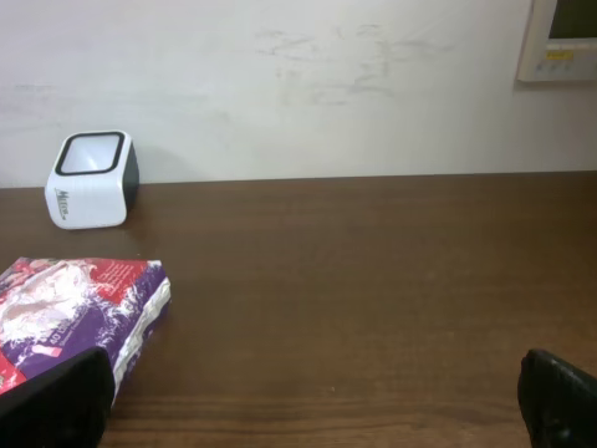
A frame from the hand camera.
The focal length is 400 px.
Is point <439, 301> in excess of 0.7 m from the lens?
no
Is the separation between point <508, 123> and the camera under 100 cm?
yes
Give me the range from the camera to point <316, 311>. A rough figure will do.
36 cm
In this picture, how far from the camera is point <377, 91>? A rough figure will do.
57 cm
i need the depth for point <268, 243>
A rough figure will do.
47 cm
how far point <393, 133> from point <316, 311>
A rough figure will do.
34 cm
